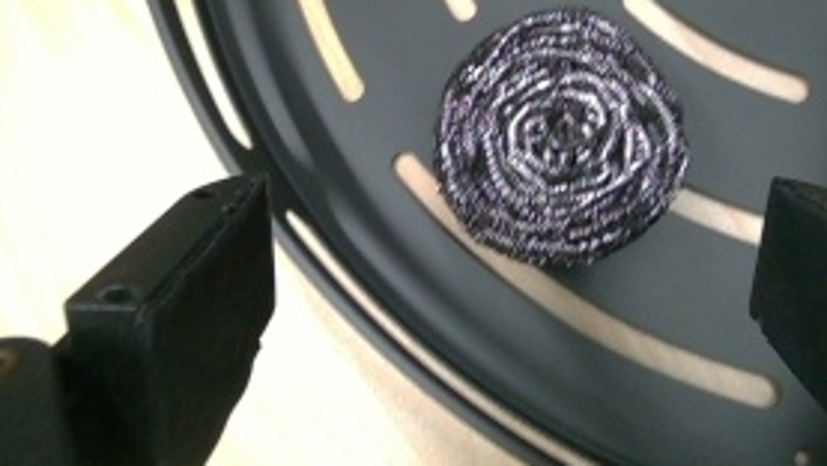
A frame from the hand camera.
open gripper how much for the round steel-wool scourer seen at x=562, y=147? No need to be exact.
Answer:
5 cm
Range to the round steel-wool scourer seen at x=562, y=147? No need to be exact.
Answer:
14 cm
